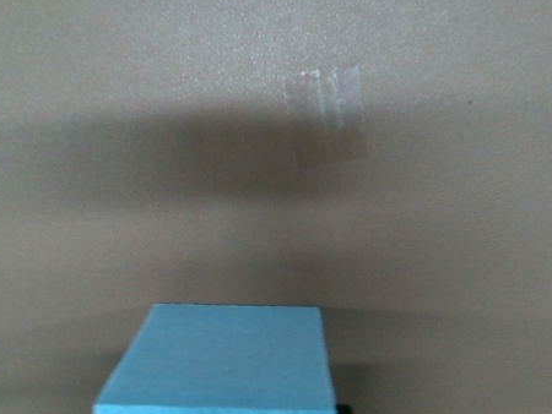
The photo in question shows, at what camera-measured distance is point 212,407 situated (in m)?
0.11

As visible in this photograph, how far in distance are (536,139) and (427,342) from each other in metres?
0.07

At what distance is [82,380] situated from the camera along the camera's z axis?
0.17m

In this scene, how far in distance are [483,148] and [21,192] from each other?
5.73 inches

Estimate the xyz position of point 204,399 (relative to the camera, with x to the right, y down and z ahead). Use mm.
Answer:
(-17, 47, 111)

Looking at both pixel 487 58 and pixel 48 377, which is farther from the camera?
pixel 48 377

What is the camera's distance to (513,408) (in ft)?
0.56

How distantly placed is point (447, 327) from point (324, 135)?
3.11 inches

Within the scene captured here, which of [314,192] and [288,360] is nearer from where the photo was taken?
[288,360]

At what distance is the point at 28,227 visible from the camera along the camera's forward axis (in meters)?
0.15

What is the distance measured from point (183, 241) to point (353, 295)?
0.06 meters

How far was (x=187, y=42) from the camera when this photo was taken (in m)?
0.14

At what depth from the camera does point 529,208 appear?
0.15 m

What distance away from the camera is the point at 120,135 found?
146 mm

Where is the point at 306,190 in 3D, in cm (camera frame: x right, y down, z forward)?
(0.9, -0.5, 15.1)

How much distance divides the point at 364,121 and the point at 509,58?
0.04m

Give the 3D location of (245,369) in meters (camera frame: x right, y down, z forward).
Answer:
(-0.008, 0.044, 0.124)

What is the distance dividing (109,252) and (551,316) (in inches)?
5.95

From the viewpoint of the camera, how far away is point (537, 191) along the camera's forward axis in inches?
5.94

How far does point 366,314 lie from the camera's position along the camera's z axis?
16.2 centimetres
